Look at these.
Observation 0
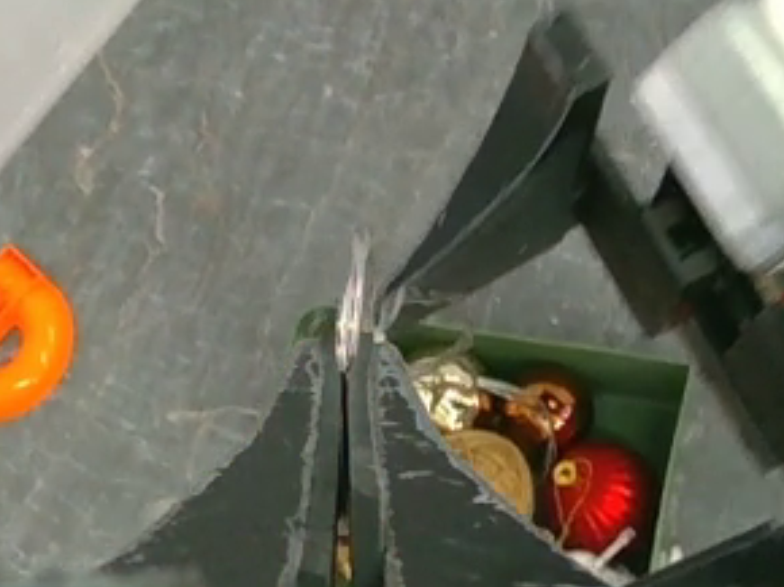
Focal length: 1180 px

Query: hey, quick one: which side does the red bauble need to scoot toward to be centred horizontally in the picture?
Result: left
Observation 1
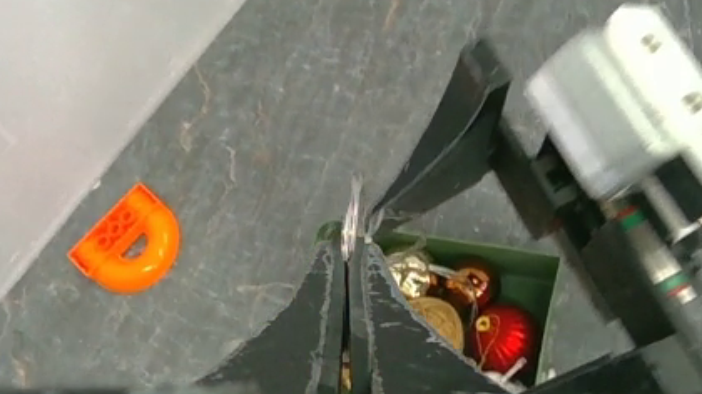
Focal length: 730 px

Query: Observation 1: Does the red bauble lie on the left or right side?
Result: right
